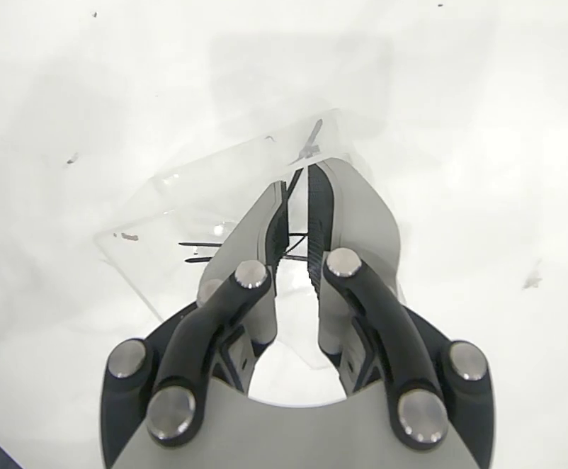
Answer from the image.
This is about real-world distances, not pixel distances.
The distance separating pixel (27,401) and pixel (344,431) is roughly 0.299 m.
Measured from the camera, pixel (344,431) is 0.062 m away.
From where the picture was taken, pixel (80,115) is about 0.128 m away.
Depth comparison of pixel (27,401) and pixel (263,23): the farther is pixel (27,401).
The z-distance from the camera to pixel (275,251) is 0.104 m.
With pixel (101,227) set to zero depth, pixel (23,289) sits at 0.029 m.
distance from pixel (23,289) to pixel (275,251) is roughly 0.170 m
